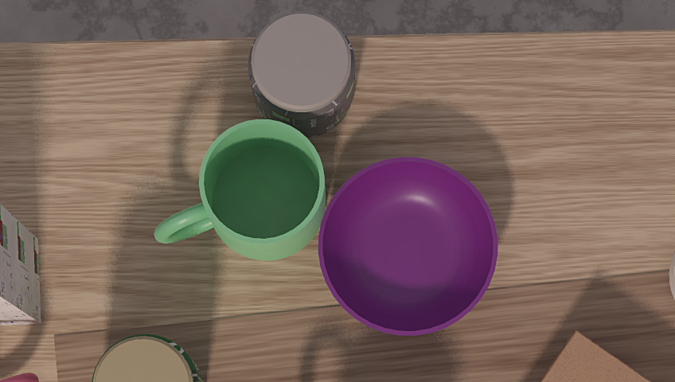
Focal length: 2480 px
(1) Please determine how far apart the jar at (302, 72) and the bowl at (407, 246) are. In metres, please.
Solution: Approximately 0.15 metres.
(2) depth from camera for the bowl at (407, 246)
In metres, please.
Solution: Approximately 1.63 metres.
(3) How far is the point at (199, 372) from where the picture was taken (metres)?
Solution: Approximately 1.60 metres.
(4) How distant is the mug at (256, 192) from the point at (325, 348) (metres)?
Solution: Approximately 0.11 metres.
(5) Say which is more distant from the camera: the mug at (256, 192) or the point at (262, 22).
Solution: The point at (262, 22).
(6) How far from the point at (343, 261) is the point at (199, 372) (metres)?
Solution: Approximately 0.12 metres.
